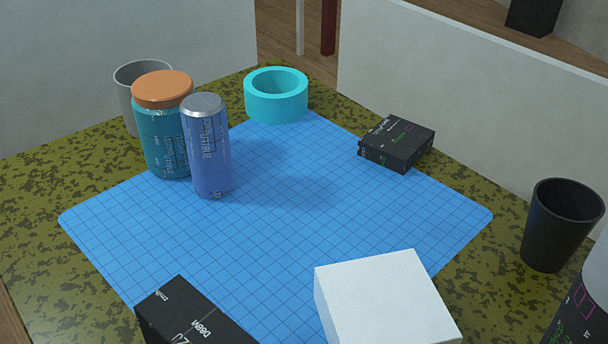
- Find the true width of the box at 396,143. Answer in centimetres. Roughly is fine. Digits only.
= 8
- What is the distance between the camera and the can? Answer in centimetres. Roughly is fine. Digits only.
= 59
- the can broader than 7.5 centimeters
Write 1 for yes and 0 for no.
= 0
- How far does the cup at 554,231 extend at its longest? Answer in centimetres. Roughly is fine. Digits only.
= 11
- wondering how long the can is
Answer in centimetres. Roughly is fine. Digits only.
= 14
